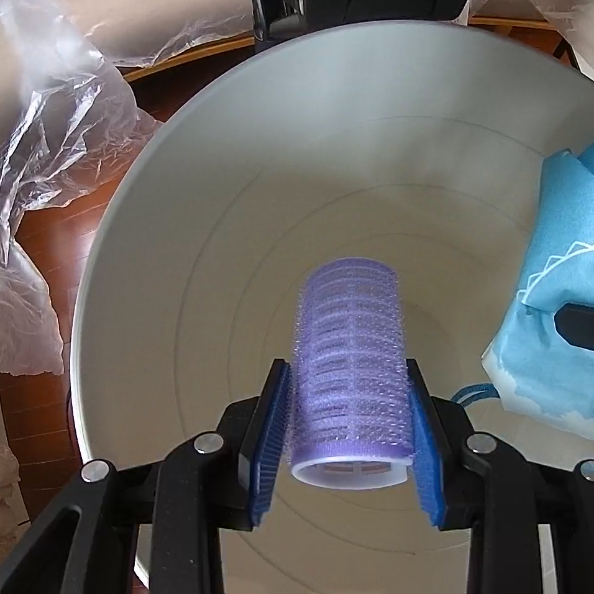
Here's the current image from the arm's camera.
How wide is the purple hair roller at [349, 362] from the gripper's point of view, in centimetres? 3.4 centimetres.
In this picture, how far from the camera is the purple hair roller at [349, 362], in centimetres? 10.8 centimetres.
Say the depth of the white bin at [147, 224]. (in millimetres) 121 millimetres.
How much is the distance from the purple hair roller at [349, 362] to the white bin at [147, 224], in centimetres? 8.4 centimetres.
